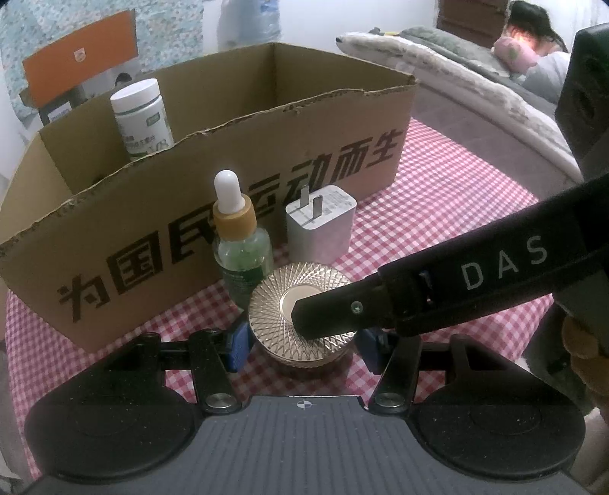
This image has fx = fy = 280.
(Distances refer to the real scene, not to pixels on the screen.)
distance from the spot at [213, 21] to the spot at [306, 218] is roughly 181 centimetres
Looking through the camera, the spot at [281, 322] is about 13 centimetres away.
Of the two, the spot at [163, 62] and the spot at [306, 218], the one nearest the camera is the spot at [306, 218].
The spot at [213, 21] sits 122 centimetres from the camera.
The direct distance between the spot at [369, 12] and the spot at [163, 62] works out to 159 centimetres.
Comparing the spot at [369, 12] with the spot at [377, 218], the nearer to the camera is the spot at [377, 218].
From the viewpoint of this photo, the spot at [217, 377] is 7 centimetres away.
